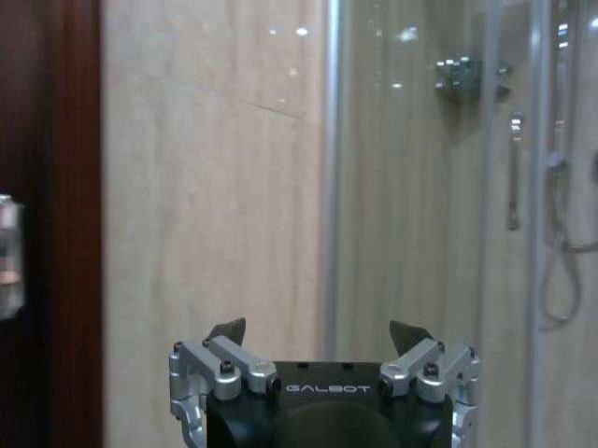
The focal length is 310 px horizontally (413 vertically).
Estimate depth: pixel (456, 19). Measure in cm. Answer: About 60.6 centimetres.
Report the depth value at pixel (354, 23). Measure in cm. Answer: Roughly 81.8 centimetres.
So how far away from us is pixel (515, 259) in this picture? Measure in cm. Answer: Estimated at 55.2 centimetres.
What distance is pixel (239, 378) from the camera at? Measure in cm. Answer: It's about 13.7 centimetres away.
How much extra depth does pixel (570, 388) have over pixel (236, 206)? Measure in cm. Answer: Pixel (570, 388) is farther by 40.0 centimetres.
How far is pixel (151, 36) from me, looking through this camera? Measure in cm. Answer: Roughly 55.2 centimetres from the viewpoint.
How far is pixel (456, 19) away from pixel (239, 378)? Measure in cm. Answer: It comes to 67.8 centimetres.
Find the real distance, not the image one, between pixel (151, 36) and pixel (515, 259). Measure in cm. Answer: ~72.7 centimetres
